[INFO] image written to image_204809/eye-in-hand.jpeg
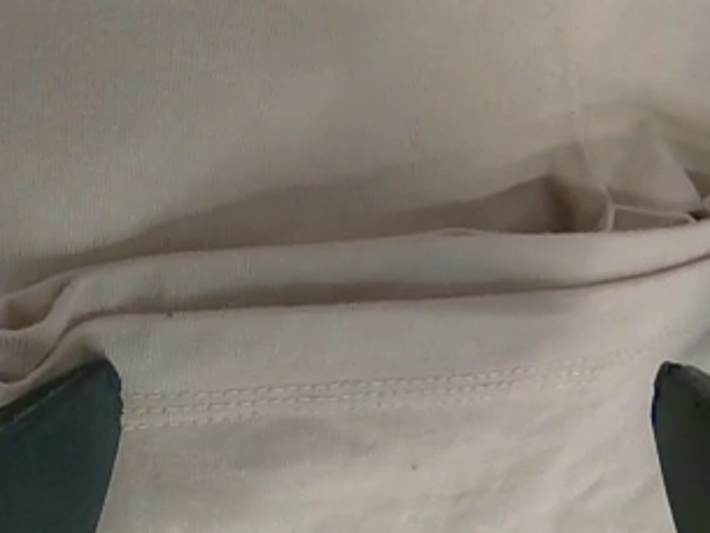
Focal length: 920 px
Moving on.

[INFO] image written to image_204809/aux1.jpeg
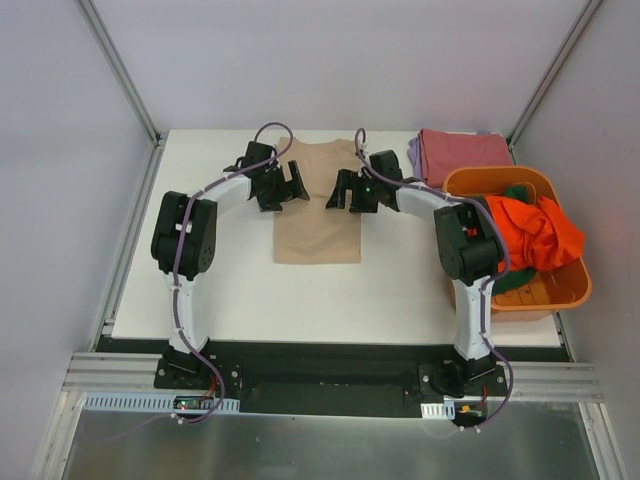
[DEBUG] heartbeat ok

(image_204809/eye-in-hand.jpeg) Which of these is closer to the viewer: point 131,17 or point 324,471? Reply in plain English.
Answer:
Between point 131,17 and point 324,471, the one that comes first in depth is point 131,17.
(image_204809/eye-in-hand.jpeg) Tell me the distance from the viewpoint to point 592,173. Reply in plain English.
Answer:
The range from the camera to point 592,173 is 17.7cm.
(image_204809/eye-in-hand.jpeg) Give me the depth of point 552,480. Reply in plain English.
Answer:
The distance from the camera to point 552,480 is 19.9cm.
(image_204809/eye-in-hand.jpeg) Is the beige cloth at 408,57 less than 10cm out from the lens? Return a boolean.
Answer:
false
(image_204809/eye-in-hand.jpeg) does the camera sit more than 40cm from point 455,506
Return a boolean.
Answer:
false
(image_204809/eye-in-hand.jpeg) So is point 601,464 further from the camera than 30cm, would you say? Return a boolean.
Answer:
false
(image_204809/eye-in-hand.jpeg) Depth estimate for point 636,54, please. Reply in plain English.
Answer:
The distance from the camera to point 636,54 is 17.5cm.
